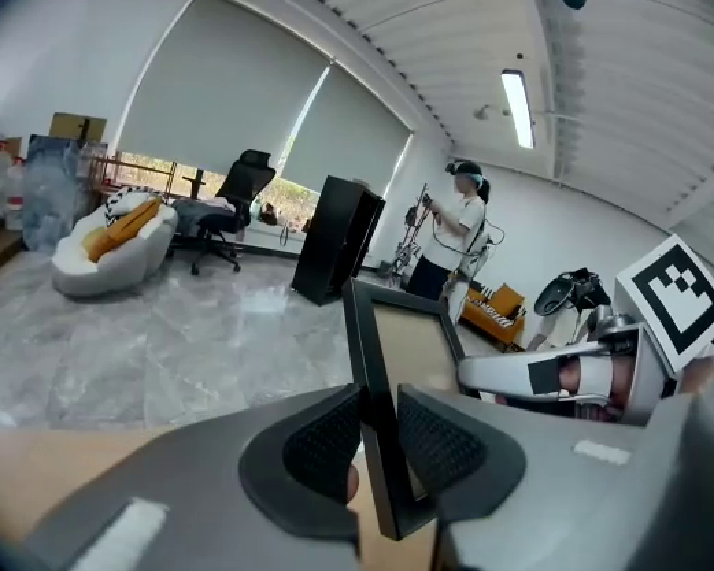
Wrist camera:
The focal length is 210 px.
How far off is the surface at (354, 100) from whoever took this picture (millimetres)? It's 2365 mm away.
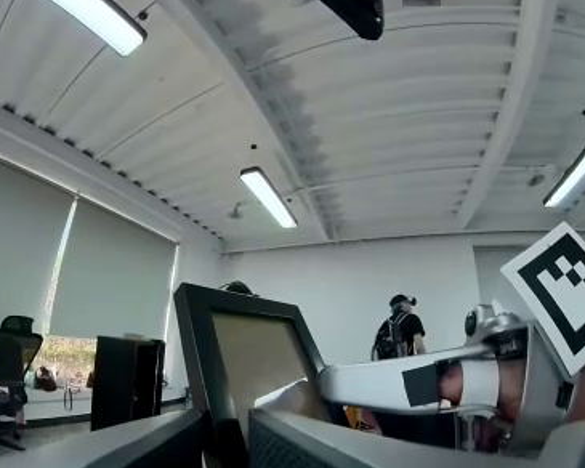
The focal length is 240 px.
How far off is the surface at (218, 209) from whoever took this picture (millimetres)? It's 3608 mm away.
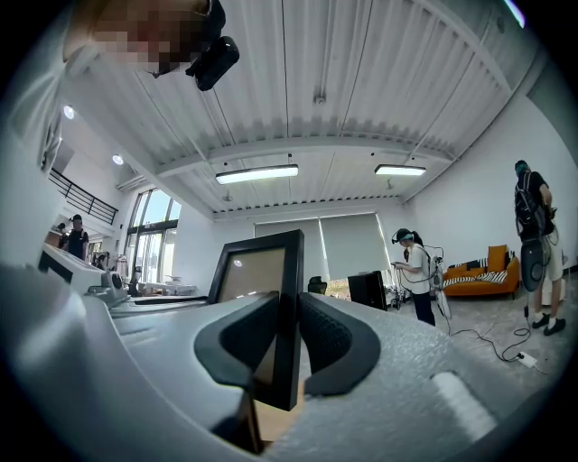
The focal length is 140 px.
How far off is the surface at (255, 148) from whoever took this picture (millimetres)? It's 1705 mm away.
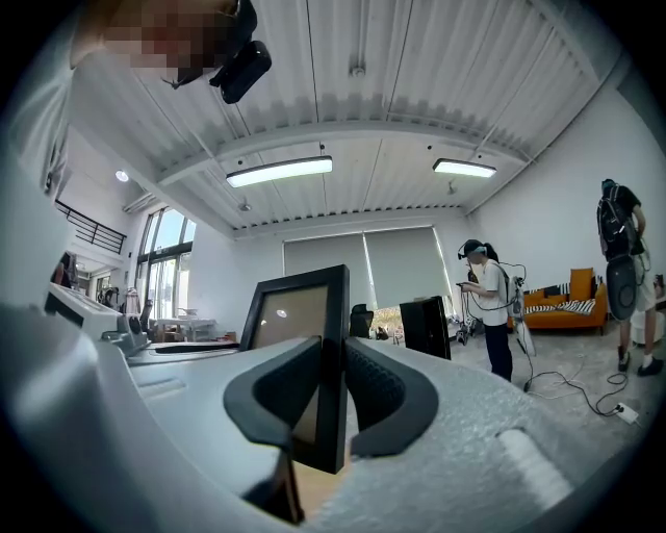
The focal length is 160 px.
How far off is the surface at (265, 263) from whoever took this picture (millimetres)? It's 3301 mm away.
